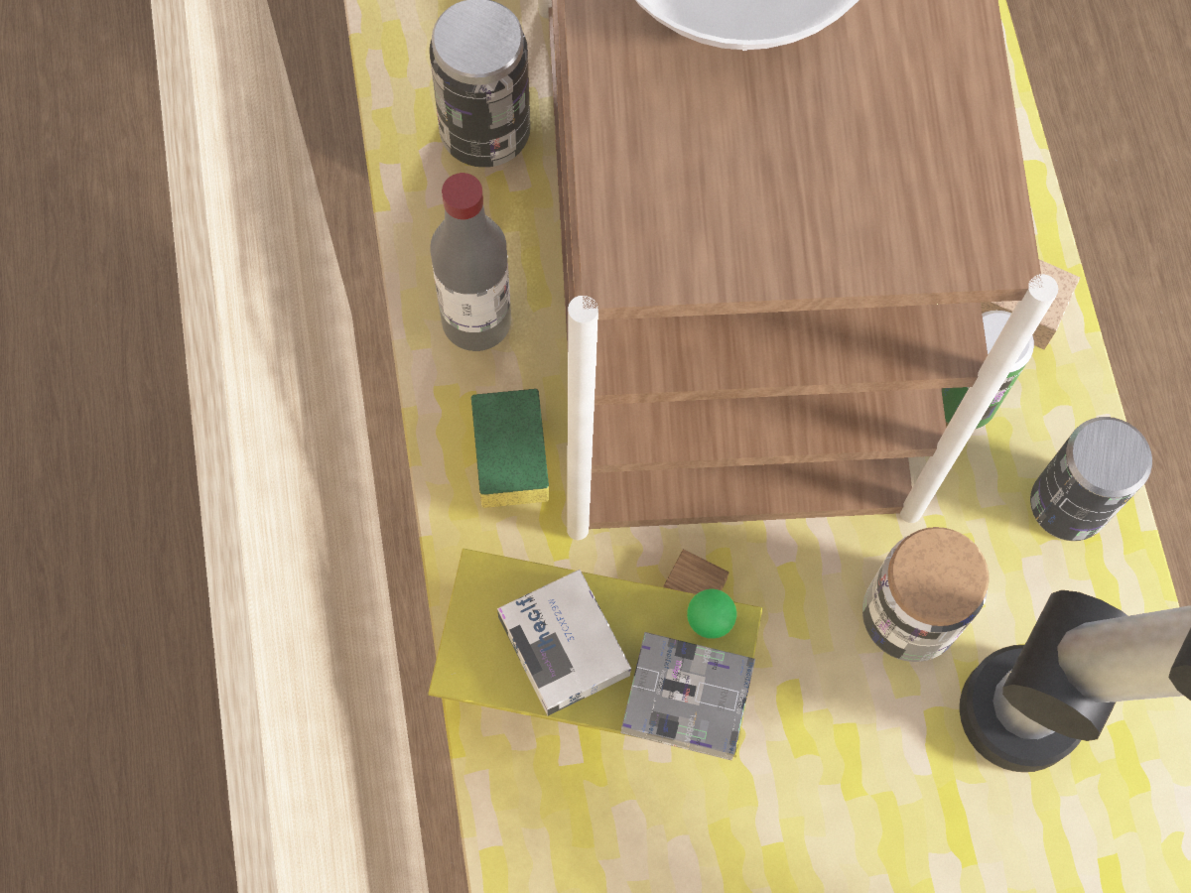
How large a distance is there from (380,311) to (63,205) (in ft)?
1.592

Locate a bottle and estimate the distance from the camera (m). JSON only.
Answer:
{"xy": [470, 268], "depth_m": 1.390}

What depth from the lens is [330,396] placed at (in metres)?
1.849

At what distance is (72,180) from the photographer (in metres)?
2.579

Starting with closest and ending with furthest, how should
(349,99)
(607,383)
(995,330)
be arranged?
(607,383)
(995,330)
(349,99)

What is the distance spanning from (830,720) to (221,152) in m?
0.645

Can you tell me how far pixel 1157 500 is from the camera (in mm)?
2440

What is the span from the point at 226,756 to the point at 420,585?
144.4 centimetres

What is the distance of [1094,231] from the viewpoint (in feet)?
8.457

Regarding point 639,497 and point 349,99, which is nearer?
point 639,497

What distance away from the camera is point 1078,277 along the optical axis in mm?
1518

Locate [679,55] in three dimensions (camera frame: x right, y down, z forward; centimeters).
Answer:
(5.2, -24.5, 112.6)

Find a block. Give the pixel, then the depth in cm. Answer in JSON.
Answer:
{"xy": [695, 574], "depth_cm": 143.6}

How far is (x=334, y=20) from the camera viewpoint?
2.677 m

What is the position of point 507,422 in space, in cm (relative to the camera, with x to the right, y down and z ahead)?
(-7.1, -2.0, 146.5)

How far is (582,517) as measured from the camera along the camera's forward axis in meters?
1.419

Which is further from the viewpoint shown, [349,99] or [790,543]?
[349,99]

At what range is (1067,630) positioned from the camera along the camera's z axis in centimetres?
125.3

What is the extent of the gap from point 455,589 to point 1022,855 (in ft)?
1.591
